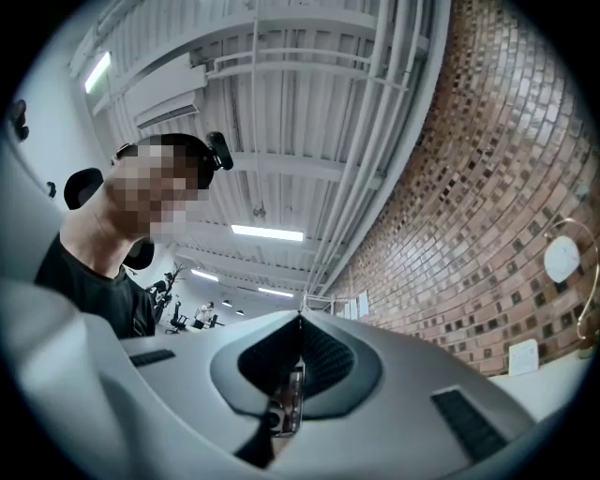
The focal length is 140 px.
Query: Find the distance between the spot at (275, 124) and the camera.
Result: 148.4 centimeters
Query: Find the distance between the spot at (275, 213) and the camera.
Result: 260.2 centimeters
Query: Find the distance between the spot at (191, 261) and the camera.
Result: 470.6 centimeters
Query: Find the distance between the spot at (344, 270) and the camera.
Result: 252.9 centimeters
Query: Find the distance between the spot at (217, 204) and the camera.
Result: 262.9 centimeters
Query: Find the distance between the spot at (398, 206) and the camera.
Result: 118.9 centimeters
